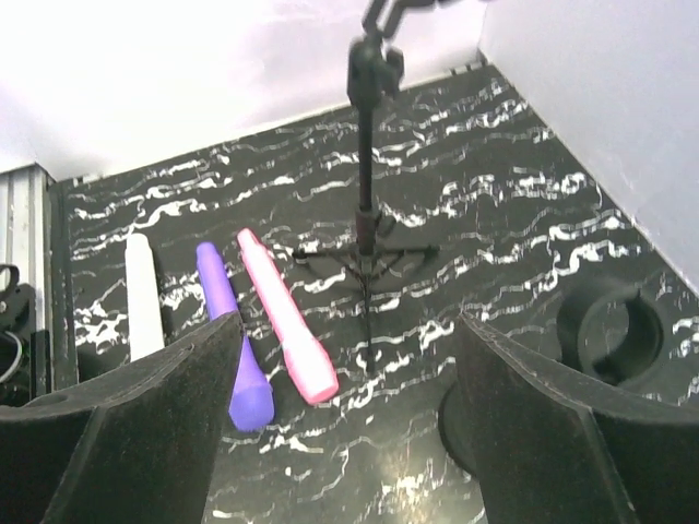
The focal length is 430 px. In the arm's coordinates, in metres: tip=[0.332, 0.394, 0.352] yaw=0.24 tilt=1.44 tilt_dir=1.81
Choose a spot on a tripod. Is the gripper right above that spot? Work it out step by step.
Tripod: at (375, 75)
Where the gripper would land: (357, 464)
Offset right in the picture ≈ 0.015 m
Offset up in the picture ≈ 0.168 m
Picture right, in the arm's axes = (cos(yaw), sin(yaw)) = (cos(0.24), sin(0.24)) = (0.971, 0.238)
Picture up, in the arm's axes = (-sin(yaw), cos(yaw)) = (-0.238, 0.971)
Move = offset right × picture right + offset up × picture up = 0.015 × (0.971, 0.238) + 0.168 × (-0.238, 0.971) = (-0.025, 0.167) m
Target = tip + move = (0.332, 0.394) + (-0.025, 0.167) = (0.307, 0.561) m
Length of the move = √((-0.025)² + 0.167²) = 0.169 m
Lined up (within 0.02 m)? 0.169 ≥ 0.02, so no
